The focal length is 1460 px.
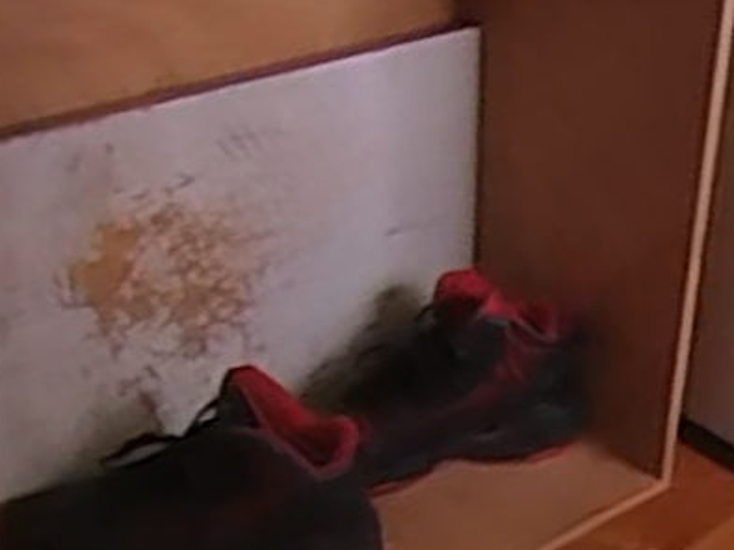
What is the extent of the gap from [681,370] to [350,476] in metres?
0.313

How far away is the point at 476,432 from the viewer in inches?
46.33

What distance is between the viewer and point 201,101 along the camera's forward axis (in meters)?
1.044

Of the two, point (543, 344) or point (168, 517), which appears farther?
point (543, 344)

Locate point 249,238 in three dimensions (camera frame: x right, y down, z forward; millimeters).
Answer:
(-90, -28, 1126)

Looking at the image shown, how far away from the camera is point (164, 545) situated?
103.8 cm

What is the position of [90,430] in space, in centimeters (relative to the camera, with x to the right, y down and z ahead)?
(-20.8, 11.6, 110.4)

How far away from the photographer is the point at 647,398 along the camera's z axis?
3.913 ft

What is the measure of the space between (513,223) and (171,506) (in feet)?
1.380

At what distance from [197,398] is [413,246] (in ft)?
0.779

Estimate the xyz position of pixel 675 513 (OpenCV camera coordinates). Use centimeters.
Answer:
(24.2, 18.7, 115.1)

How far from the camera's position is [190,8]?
1.045 meters

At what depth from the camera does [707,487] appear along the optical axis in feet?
3.887

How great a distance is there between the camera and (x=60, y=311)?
1.033 metres

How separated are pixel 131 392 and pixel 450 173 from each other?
1.096 ft

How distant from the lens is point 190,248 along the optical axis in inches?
42.98

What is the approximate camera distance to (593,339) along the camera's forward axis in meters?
1.175

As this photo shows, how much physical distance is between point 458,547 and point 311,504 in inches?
5.76

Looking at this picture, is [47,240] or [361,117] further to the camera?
[361,117]

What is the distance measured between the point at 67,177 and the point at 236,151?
13.0 centimetres

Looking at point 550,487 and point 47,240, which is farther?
point 550,487
